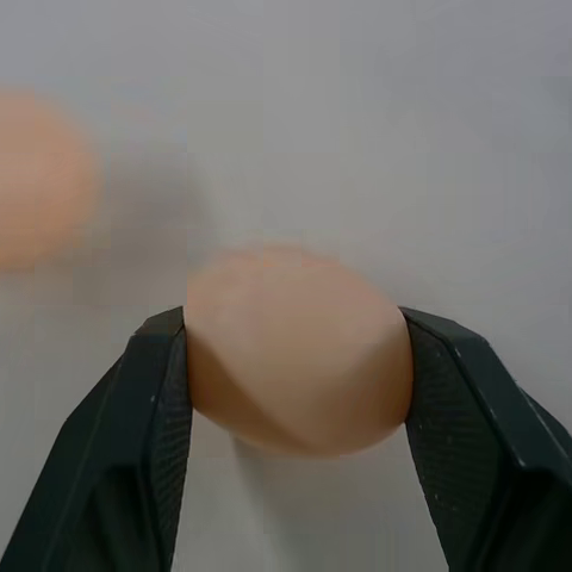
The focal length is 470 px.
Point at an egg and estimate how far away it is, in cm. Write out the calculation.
Pixel: (299, 350)
Edges: (187, 351), (410, 351)
Apparent size = 410 - 187 = 223 px
Physical size ≈ 4.0 cm
Distance = focal length · physical size / apparent size = 470 · 4.0 / 223 = 8.4 cm
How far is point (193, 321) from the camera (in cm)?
8.3
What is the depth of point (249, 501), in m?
0.09
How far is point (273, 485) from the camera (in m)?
0.09
